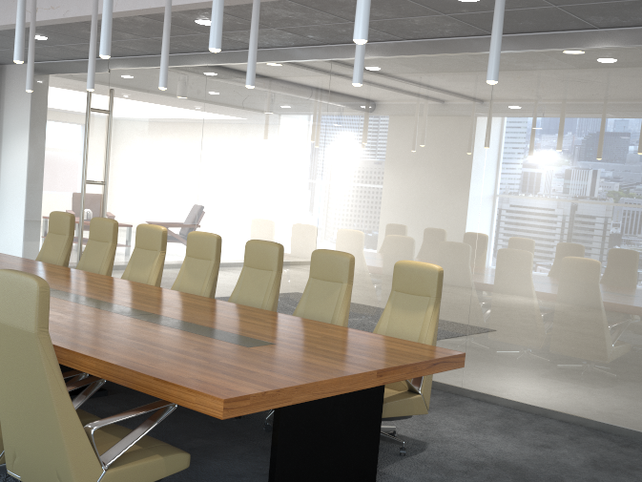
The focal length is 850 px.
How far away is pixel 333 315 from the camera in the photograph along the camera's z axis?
705 cm

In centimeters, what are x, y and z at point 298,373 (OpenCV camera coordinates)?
(-13, 73, 465)

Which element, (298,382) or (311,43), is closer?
(298,382)

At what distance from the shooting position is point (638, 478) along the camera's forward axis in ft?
20.5

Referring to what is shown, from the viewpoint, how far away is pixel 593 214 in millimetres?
7588

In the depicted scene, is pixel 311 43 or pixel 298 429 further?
pixel 311 43

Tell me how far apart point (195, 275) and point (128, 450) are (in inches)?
150

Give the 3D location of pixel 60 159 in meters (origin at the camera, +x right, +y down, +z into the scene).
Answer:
(-3.94, -1.23, 12.68)

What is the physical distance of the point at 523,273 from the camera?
8.00 m

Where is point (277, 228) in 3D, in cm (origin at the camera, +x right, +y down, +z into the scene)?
(-52, -14, 993)

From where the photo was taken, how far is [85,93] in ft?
40.3

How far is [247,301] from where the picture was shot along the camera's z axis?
7658 millimetres

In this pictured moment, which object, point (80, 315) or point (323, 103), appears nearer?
point (80, 315)

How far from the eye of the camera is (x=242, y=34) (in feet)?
30.2

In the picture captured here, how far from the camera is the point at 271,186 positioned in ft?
32.8

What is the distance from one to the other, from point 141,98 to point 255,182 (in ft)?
8.07

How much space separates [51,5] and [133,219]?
3.38 meters

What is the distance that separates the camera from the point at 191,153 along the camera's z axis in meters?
10.9

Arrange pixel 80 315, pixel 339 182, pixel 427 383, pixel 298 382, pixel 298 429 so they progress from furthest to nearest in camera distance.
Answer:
pixel 339 182
pixel 427 383
pixel 80 315
pixel 298 429
pixel 298 382

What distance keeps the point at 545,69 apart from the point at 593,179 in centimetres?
113

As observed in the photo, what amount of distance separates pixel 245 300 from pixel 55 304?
194 cm

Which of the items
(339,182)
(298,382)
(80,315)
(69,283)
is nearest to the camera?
(298,382)

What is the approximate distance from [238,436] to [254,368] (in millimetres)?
1878
